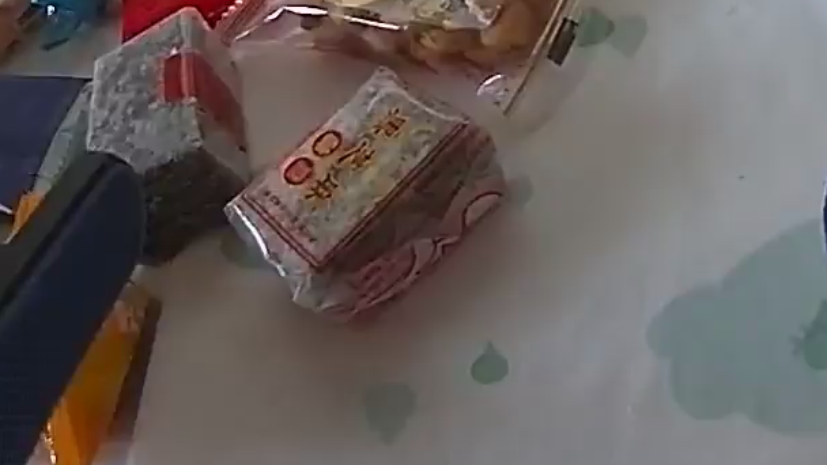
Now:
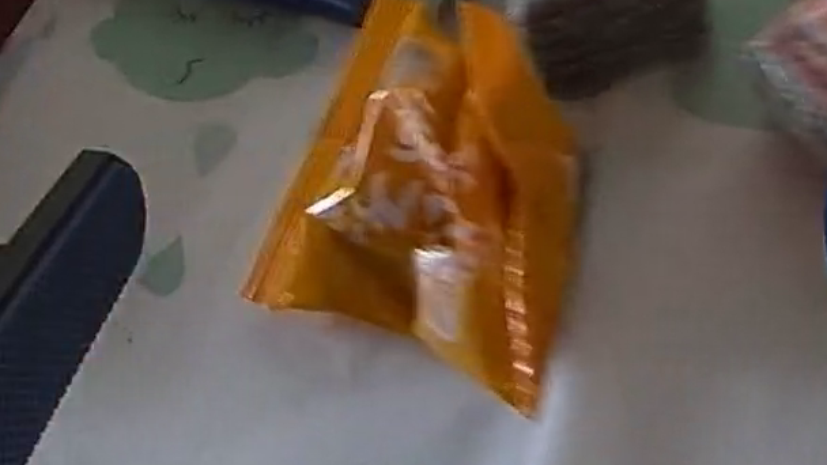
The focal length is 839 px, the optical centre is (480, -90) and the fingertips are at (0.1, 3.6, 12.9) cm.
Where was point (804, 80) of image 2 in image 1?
[264, 227]
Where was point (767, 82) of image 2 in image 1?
[247, 231]
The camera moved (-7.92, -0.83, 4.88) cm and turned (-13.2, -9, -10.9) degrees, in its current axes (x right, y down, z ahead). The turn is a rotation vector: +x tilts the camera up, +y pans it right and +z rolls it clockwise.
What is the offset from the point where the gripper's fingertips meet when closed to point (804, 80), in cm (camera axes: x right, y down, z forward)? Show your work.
Match in image 1: (264, 227)
Lens distortion: too large to triangulate
Depth by eye ~ 12.7 cm
Right of the camera ~ 5.3 cm
Down from the camera ~ 2.8 cm
Offset = (right, down, depth) - fingertips = (5.3, 2.8, 12.7) - (0.1, 3.6, 12.9) = (5.2, -0.8, -0.2) cm
Between the fingers? no
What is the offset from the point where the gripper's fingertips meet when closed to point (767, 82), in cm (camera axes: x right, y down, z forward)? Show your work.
Match in image 1: (247, 231)
Lens distortion: too large to triangulate
Depth by eye ~ 13.4 cm
Right of the camera ~ 4.9 cm
Down from the camera ~ 2.9 cm
Offset = (right, down, depth) - fingertips = (4.9, 2.9, 13.4) - (0.1, 3.6, 12.9) = (4.8, -0.7, 0.5) cm
Between the fingers? maybe
